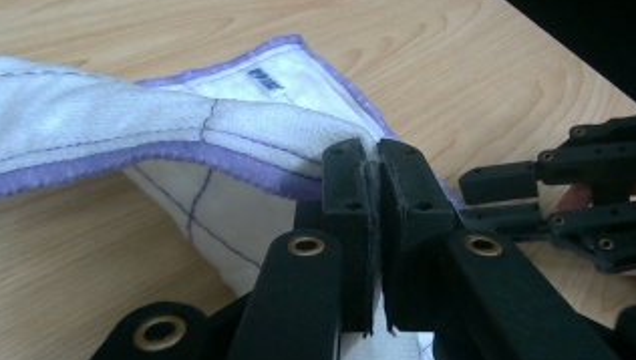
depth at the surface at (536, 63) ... 38.0 cm.
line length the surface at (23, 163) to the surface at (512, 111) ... 31.0 cm.
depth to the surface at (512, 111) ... 32.7 cm.
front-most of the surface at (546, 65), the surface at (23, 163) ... The surface at (23, 163).
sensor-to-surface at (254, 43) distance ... 28.4 cm.
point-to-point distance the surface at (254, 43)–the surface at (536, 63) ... 25.5 cm.
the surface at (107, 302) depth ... 17.3 cm.
